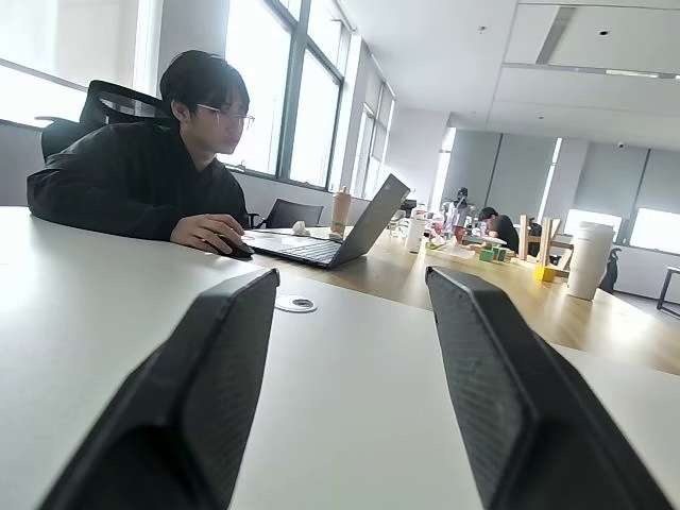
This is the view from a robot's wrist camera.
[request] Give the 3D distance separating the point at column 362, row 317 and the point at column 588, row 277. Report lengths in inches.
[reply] ~29.4 in.
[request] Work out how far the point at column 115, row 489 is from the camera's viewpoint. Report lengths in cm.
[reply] ~4.7 cm.
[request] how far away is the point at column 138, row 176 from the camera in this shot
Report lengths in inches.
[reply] ~30.5 in.
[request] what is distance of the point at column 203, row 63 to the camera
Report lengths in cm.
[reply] ~79.3 cm.
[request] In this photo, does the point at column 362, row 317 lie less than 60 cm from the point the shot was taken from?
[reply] Yes.
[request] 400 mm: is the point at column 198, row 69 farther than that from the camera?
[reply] Yes.
